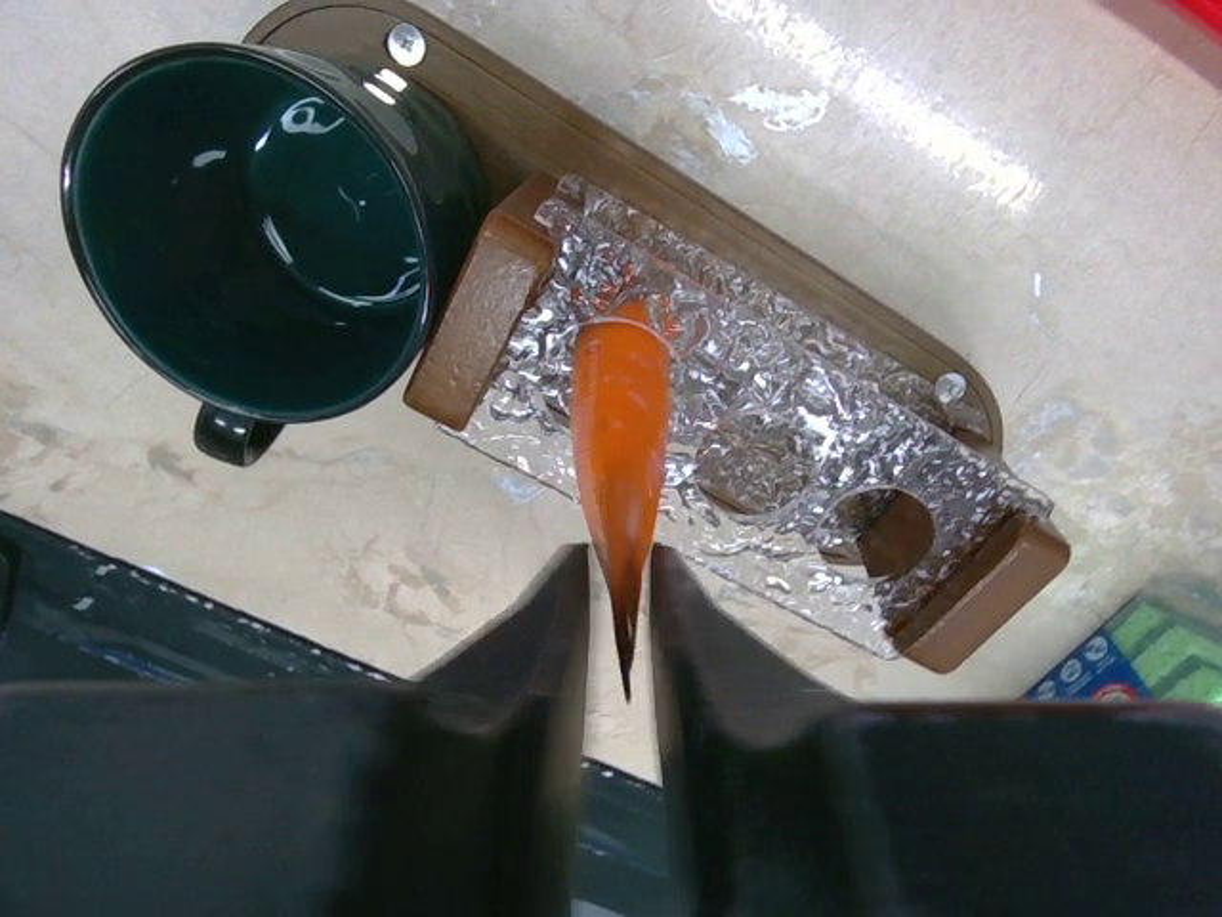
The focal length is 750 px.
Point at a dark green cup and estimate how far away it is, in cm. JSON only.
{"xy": [273, 209], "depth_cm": 24.3}
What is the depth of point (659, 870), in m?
0.461
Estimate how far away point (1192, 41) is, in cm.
24.1
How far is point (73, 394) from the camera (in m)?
0.328
